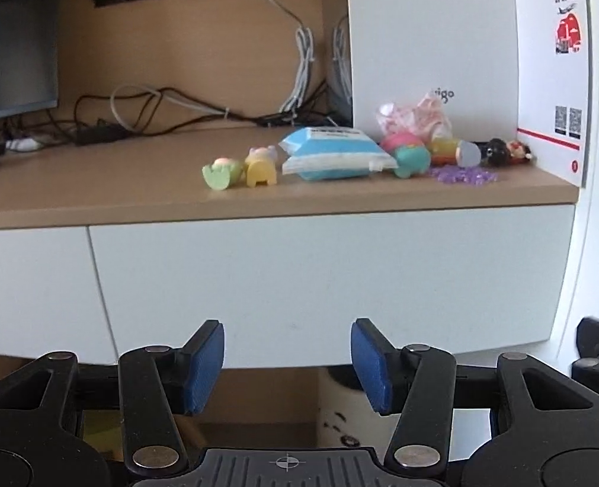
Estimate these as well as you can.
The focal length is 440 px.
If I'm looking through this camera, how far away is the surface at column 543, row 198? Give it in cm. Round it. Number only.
37
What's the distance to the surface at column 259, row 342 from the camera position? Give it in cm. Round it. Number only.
41
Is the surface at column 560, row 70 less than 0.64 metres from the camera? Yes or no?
yes
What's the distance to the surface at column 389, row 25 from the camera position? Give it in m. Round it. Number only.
0.43
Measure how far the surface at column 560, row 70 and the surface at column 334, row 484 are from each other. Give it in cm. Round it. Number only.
45
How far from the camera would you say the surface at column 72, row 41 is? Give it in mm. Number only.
787
